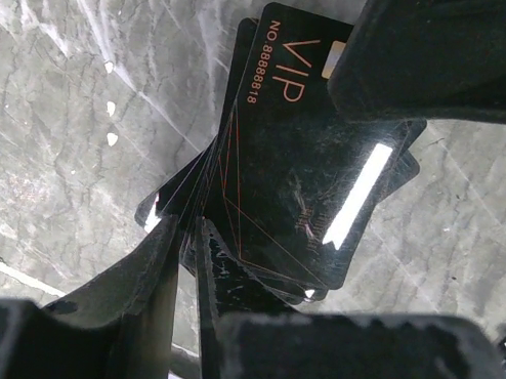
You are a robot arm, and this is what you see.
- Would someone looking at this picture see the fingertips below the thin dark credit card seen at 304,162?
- yes
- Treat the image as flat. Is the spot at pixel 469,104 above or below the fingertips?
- above
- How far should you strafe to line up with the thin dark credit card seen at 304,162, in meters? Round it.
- right: 0.04 m
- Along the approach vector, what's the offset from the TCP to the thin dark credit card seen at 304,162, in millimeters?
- about 13 mm
